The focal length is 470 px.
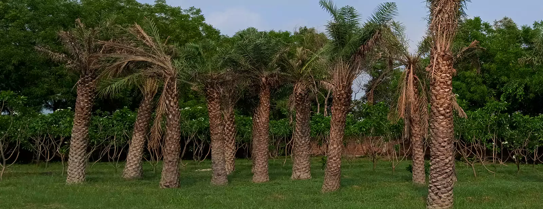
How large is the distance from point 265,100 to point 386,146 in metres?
9.34

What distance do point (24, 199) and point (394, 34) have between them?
376 inches

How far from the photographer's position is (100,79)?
13031 mm

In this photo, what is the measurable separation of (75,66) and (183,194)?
5291 mm

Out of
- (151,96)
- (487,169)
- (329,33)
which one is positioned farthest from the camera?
(487,169)

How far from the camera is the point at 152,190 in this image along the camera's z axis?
38.8 feet

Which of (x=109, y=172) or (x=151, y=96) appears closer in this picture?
(x=151, y=96)

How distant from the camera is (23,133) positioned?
18.4 meters

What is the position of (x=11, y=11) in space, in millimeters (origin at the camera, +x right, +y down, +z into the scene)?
(-12618, -4527, 22875)

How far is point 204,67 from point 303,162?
418 cm

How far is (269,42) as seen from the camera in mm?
13648

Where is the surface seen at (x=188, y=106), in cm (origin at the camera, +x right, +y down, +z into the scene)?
(-469, 10, 2677)

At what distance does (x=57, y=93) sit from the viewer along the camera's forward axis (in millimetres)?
22906

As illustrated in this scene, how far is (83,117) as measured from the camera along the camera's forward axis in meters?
13.2

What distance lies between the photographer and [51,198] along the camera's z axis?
10438mm

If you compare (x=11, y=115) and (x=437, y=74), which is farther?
(x=11, y=115)

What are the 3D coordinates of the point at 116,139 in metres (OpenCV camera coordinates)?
(-6.24, 1.39, 19.00)

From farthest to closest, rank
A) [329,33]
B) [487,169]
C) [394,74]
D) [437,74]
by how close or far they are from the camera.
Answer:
[394,74] > [487,169] > [329,33] > [437,74]

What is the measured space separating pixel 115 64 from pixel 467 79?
17937 mm

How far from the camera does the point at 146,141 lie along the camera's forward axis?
65.8ft

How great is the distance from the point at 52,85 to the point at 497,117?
774 inches

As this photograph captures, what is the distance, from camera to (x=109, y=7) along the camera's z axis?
89.5 ft
